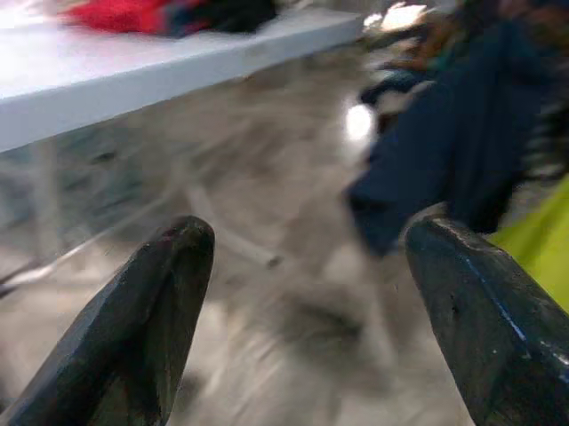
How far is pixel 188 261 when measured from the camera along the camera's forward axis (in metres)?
0.08

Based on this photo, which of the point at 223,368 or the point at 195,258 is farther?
the point at 223,368

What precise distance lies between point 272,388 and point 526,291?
34.36 inches

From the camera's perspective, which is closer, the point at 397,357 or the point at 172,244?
the point at 172,244

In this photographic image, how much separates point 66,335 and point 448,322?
0.07 m

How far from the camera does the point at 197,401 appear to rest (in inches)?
31.70

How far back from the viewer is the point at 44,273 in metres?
0.96

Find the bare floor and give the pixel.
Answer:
(293, 292)

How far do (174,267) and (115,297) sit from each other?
1.3 cm

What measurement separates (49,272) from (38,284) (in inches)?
1.58

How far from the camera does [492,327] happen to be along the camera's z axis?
0.205ft

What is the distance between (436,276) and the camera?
8.4 cm

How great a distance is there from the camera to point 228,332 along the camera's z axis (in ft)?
3.01

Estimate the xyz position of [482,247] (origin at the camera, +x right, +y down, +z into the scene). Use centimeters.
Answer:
(4.1, 0.7, 7.5)

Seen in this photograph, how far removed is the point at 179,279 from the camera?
74 millimetres

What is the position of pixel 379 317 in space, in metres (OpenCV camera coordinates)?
(0.262, 0.294, 1.009)

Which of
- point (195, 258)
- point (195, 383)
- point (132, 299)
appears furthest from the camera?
point (195, 383)

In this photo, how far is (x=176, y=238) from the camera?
3.06 inches
